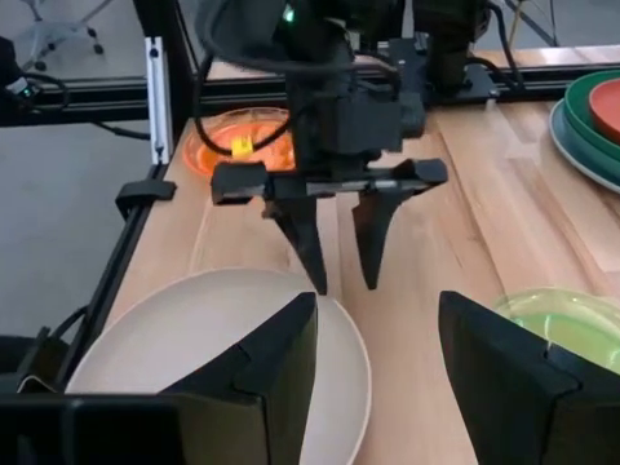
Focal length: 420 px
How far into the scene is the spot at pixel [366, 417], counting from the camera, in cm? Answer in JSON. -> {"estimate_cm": 24.5}
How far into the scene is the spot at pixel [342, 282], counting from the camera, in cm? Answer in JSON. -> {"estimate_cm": 35.9}
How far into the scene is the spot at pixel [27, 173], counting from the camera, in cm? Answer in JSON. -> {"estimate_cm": 194.5}
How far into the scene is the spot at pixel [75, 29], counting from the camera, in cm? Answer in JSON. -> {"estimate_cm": 299.4}
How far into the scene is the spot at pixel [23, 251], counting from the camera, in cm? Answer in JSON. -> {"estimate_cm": 160.0}
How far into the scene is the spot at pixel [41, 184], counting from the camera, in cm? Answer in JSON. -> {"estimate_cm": 188.2}
